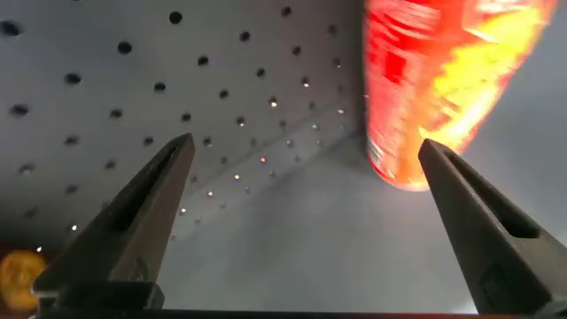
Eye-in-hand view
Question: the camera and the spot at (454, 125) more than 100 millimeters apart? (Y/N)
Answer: Y

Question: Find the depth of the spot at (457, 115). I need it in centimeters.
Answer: roughly 15.6 centimeters

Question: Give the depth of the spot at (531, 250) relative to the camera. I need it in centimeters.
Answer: roughly 7.3 centimeters

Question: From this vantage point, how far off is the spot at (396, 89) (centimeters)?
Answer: roughly 15.4 centimeters

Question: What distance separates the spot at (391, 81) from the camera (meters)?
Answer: roughly 0.152 meters

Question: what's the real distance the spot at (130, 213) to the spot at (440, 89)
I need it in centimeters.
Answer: roughly 14.5 centimeters

